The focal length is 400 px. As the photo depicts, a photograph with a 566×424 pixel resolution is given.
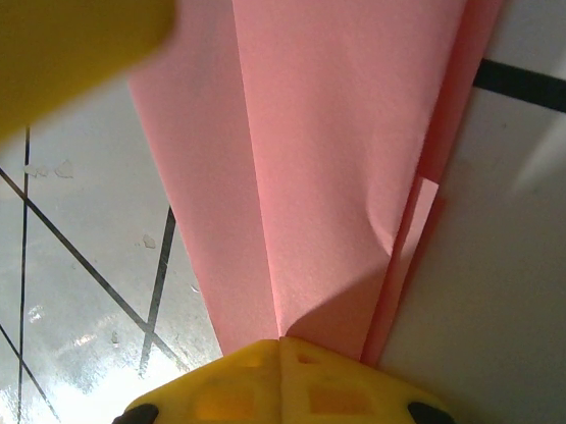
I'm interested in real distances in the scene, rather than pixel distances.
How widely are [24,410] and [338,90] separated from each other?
0.264 meters

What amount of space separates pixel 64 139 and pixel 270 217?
103 millimetres

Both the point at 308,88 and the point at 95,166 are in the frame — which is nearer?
the point at 308,88

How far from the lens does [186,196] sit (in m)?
0.106

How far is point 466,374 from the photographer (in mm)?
69

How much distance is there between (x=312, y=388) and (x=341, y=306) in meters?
0.017

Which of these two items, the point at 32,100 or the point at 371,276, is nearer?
the point at 32,100

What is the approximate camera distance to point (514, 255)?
62 millimetres

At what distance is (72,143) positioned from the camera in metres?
0.144

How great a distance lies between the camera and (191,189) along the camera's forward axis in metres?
0.104

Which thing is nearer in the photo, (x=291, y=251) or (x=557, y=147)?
(x=557, y=147)

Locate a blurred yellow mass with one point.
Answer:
(38, 46)

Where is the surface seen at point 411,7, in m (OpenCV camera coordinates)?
(0.020, -0.031, 0.062)

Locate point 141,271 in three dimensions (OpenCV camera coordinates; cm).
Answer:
(-4.6, 1.9, 12.8)

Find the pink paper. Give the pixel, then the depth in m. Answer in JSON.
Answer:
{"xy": [333, 148], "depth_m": 0.075}

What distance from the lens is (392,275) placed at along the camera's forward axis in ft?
0.242

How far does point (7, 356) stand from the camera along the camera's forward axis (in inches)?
9.18

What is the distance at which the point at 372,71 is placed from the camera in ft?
0.223

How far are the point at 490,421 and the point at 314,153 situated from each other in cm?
5.6
